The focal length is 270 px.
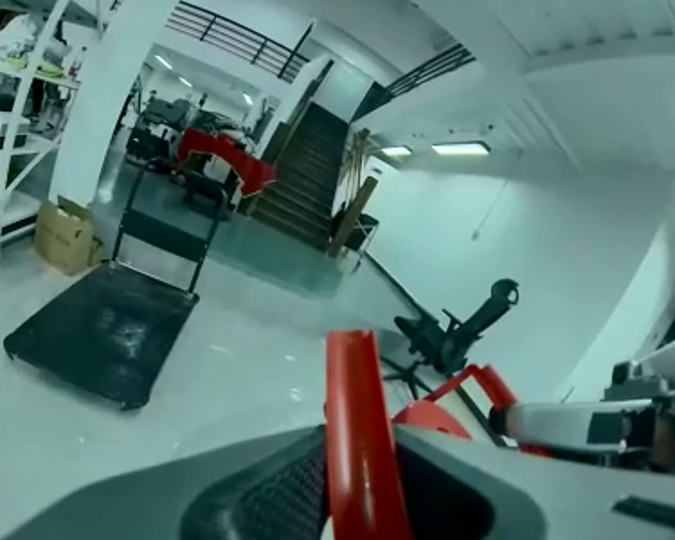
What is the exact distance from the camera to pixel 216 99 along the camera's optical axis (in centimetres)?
722.8

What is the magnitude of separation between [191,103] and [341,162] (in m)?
3.007

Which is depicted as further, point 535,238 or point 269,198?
point 269,198

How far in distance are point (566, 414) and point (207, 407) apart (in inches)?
52.60

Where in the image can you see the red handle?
(366, 490)

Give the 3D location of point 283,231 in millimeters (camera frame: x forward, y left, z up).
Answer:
(3820, 762, 549)

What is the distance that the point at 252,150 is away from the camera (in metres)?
3.059

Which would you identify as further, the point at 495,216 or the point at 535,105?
the point at 495,216

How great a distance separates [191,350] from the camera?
4.505ft

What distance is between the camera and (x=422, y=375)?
242.8 cm

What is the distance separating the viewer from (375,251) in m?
5.553

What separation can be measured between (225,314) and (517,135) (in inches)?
143.68

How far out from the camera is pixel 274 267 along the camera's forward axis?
2.388 meters

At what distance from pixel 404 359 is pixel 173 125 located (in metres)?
4.059

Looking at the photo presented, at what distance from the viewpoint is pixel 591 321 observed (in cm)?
163.9

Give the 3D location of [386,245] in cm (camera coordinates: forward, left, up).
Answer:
(523.4, -94.0, 48.0)

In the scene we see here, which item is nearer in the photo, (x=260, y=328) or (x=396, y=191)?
(x=260, y=328)

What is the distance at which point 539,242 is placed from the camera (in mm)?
2364
